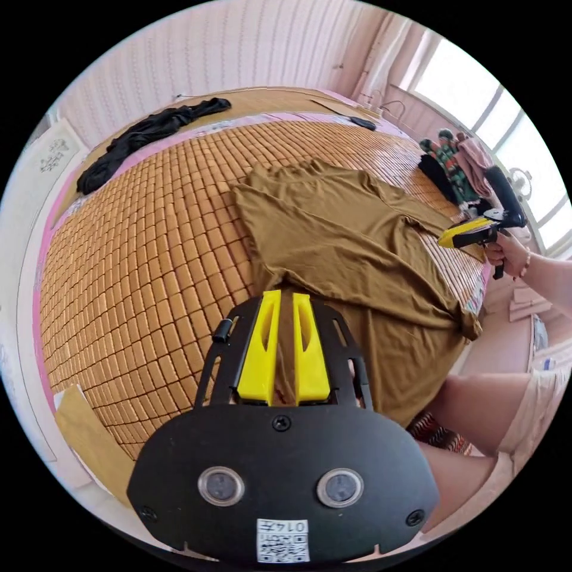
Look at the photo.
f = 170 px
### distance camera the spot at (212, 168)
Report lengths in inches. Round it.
15 inches

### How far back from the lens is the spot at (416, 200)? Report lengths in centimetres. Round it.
48 centimetres

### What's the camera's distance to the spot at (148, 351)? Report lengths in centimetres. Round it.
23 centimetres

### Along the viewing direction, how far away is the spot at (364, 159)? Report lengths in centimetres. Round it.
50 centimetres

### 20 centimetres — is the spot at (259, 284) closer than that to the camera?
no

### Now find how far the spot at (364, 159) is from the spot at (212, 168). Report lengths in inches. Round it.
22 inches

